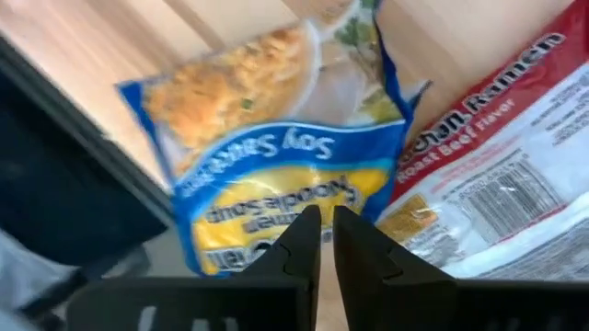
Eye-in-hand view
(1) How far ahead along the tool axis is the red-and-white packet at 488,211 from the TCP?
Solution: ~1.4 centimetres.
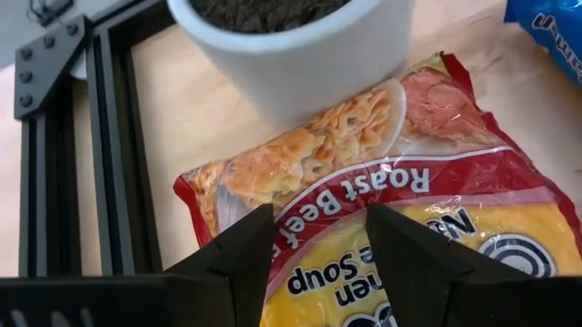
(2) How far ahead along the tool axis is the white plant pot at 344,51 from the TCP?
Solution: ~1.0 centimetres.
